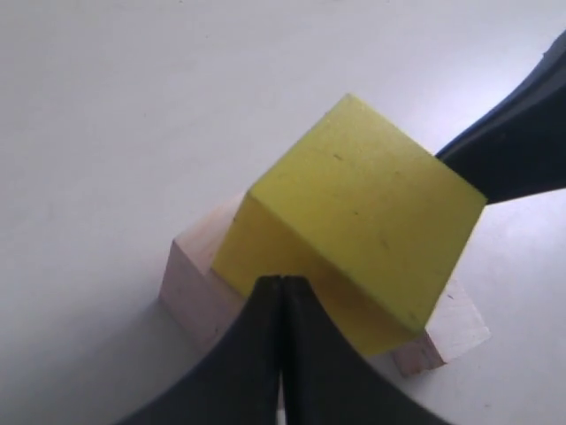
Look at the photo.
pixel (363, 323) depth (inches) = 4.8
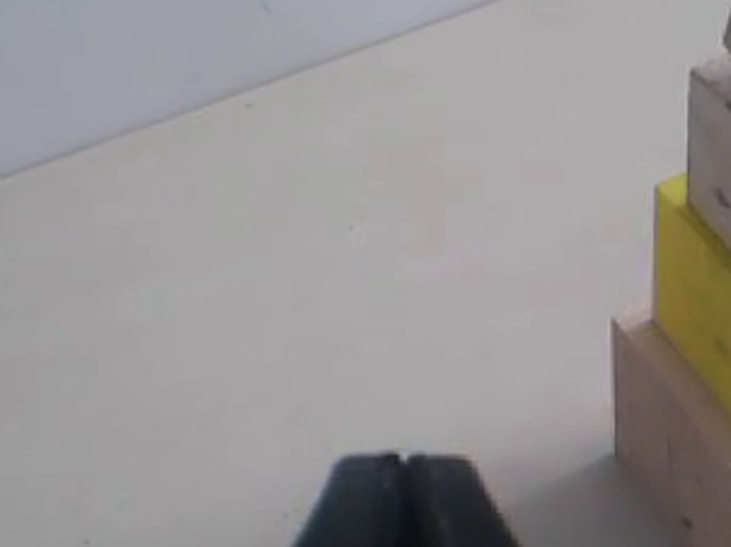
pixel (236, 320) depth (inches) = 20.5
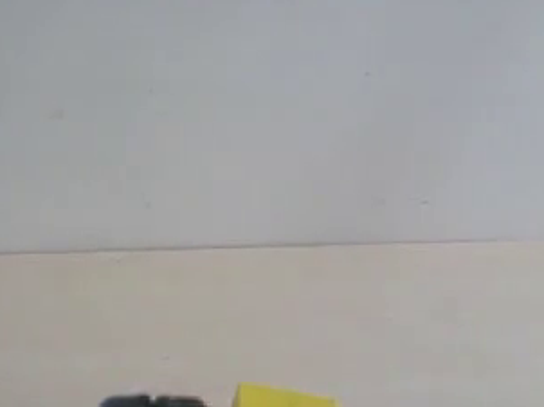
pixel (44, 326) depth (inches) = 24.1
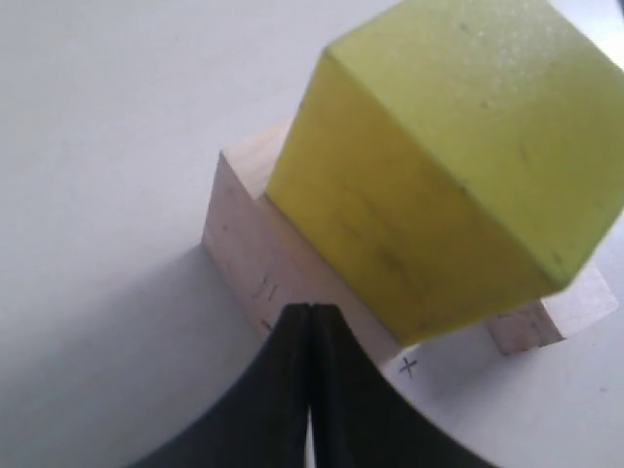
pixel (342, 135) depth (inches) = 3.9
